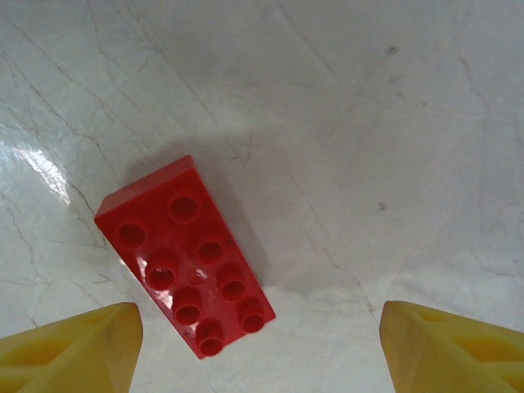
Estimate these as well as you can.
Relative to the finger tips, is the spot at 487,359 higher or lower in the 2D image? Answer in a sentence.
In the 2D image, the spot at 487,359 appears lower than the finger tips.

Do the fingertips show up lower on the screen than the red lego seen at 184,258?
Yes.

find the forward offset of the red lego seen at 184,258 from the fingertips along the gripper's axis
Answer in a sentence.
Counting only the direction the gripper points, the red lego seen at 184,258 is ahead of the jaw tips by 0.013 meters.

